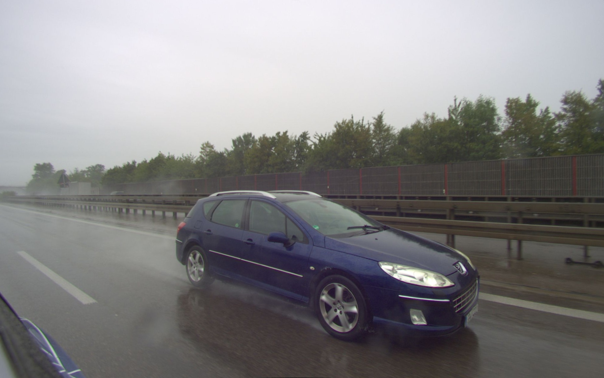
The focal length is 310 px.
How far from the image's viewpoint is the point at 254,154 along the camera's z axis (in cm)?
4533

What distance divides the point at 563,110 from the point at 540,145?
2.79 m

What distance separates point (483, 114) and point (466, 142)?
2894 mm

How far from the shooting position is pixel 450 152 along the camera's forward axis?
88.4 feet

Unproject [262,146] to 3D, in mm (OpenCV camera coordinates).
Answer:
(-4850, -5679, 44129)

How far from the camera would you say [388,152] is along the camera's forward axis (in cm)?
3088

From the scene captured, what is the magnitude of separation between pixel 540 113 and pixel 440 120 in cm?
809

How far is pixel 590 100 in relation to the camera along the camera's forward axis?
2165 cm

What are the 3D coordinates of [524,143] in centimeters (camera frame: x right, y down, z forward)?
(1877, -358, 2597)

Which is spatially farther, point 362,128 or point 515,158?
point 362,128

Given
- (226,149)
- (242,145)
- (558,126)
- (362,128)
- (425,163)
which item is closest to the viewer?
(558,126)

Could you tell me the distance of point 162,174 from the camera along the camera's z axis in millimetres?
62482

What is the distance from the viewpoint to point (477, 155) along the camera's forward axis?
24573 millimetres

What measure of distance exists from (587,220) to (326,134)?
29803 millimetres

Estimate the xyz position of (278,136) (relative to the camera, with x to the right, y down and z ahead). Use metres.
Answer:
(-2.73, -7.09, 44.89)

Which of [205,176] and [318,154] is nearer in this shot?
[318,154]

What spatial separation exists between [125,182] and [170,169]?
77.2 ft

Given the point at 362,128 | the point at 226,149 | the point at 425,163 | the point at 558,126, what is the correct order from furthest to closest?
the point at 226,149 → the point at 362,128 → the point at 425,163 → the point at 558,126

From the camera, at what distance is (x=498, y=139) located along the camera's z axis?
25216 mm

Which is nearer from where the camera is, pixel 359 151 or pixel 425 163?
pixel 425 163

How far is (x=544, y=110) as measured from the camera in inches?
1039

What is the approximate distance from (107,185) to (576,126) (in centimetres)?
8895

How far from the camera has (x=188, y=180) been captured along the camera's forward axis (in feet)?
189
